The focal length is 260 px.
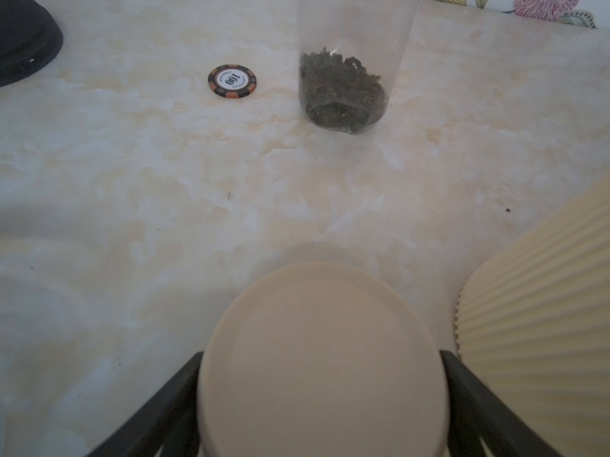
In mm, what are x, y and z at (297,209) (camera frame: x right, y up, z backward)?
(-4, 12, -173)

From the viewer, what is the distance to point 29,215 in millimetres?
160

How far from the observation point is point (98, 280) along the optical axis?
0.479 feet

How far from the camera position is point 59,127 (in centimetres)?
19.0

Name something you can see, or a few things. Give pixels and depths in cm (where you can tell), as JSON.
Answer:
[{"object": "flat round beige lid", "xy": [321, 368]}, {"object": "poker chip", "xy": [231, 81], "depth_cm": 22.3}, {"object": "narrow red-capped jar", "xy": [343, 90], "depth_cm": 17.1}, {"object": "cream ribbed bin", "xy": [580, 301], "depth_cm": 7.9}]

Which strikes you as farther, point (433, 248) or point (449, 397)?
point (433, 248)

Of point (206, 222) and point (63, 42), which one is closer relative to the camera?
point (206, 222)

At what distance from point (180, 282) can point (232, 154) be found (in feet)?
0.297

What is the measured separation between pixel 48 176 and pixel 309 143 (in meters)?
0.169

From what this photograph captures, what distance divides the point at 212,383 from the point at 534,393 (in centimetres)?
11.7

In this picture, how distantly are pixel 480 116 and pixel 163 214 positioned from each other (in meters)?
0.281

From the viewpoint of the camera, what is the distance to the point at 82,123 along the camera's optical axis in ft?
0.634

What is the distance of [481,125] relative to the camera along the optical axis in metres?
0.226

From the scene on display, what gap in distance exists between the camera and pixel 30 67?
8.20 inches

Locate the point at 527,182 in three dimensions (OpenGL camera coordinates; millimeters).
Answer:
(185, 36, -198)

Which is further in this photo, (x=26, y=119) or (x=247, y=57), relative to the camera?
(x=247, y=57)

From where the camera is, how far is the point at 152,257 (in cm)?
15.3

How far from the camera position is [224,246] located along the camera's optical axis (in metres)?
0.159
